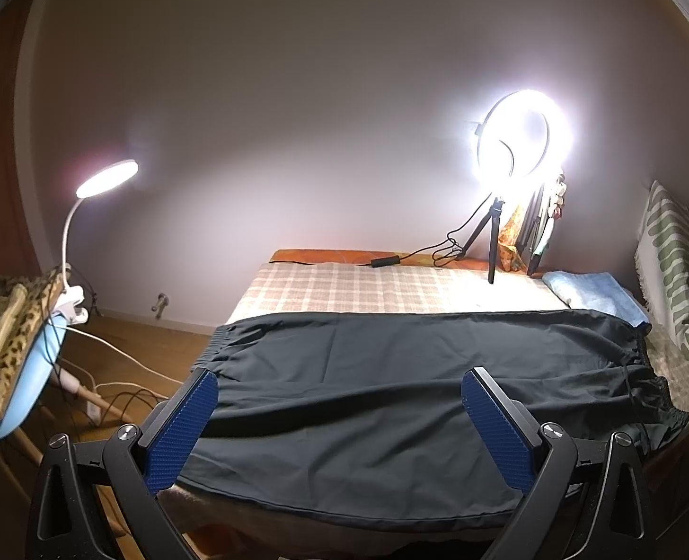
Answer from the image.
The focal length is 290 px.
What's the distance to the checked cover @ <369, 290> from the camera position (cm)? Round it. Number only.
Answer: 56
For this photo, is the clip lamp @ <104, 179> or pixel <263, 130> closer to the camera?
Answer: clip lamp @ <104, 179>
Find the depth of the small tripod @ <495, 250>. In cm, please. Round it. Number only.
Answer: 61
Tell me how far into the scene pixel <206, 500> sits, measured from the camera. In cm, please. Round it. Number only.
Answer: 21
